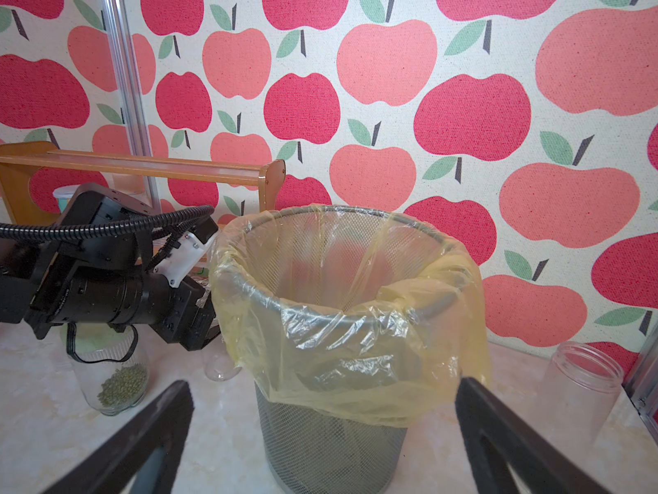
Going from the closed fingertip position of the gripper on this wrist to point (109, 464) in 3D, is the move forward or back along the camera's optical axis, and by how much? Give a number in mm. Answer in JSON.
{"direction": "back", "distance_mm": 33}

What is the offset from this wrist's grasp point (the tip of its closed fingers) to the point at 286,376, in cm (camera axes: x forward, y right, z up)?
(9.8, -2.8, -3.6)

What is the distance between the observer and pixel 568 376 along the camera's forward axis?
297 millimetres

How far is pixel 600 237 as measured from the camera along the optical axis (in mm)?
496

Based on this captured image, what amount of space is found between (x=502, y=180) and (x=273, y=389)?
528 millimetres

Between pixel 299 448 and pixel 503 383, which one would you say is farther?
pixel 503 383

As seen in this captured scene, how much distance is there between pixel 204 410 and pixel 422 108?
609 mm

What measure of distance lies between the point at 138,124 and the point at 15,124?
9.97 inches

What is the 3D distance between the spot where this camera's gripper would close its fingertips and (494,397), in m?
0.055

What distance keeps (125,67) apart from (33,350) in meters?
0.656

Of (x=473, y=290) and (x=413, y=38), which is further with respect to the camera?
(x=413, y=38)

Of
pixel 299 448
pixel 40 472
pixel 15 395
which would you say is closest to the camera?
pixel 299 448

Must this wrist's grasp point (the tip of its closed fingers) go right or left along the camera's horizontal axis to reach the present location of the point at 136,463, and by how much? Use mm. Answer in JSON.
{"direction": "left", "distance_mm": 48}

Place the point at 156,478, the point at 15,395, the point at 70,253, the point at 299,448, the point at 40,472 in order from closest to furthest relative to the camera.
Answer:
the point at 156,478, the point at 70,253, the point at 299,448, the point at 40,472, the point at 15,395

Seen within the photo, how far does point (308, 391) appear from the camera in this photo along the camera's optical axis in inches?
7.64

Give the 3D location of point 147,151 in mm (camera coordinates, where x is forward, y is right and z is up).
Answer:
(795, -543, 265)

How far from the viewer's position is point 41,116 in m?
0.586

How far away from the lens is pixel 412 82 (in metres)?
0.522

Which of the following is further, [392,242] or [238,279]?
[392,242]

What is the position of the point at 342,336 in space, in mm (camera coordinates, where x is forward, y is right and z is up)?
(179, 8, -54)

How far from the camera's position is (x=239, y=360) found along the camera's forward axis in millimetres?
242

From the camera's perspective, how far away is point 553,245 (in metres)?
0.525

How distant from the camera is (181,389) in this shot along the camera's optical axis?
0.301 feet

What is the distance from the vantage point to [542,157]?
0.491 meters

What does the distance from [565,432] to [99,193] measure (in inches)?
20.35

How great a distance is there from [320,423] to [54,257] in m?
0.259

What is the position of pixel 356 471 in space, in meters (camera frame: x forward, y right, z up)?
(0.292, 0.028, -0.216)
